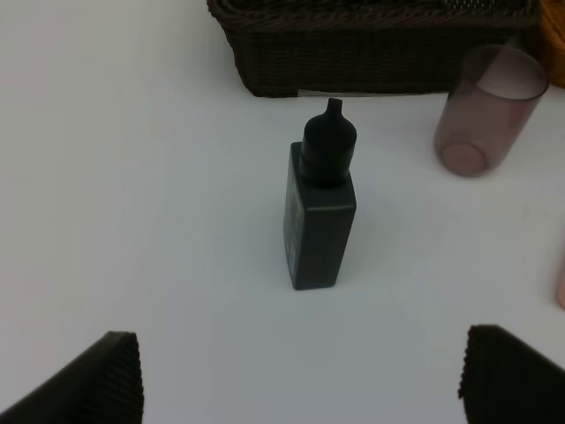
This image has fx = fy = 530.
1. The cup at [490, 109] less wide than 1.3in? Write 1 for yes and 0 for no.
0
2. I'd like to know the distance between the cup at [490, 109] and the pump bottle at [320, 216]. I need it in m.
About 0.188m
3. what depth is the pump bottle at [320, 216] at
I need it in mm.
About 333mm
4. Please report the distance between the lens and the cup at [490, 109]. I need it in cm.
About 42.6cm
